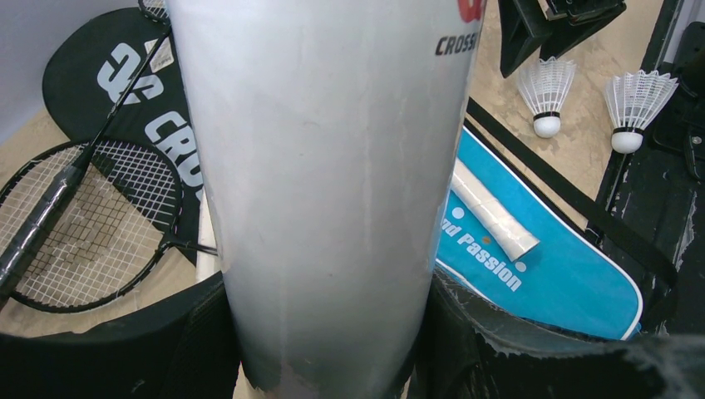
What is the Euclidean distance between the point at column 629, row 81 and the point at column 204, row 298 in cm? 44.7 cm
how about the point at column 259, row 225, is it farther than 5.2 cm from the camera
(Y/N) Y
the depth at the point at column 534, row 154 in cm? 39.4 cm
